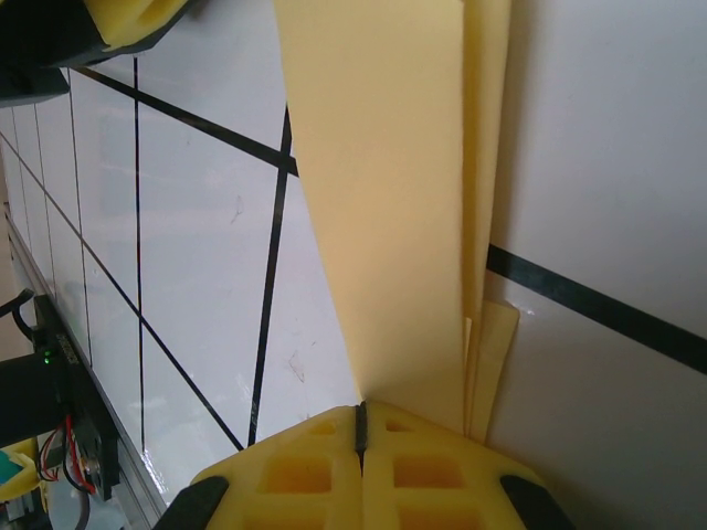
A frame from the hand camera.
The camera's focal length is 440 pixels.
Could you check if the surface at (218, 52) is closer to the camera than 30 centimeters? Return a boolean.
True
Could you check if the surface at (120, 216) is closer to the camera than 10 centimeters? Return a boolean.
False
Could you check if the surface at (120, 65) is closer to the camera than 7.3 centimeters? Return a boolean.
False
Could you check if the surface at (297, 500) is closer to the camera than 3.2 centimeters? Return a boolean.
False
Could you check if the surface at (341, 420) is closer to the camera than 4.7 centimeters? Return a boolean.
False
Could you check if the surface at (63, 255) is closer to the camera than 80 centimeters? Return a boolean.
True
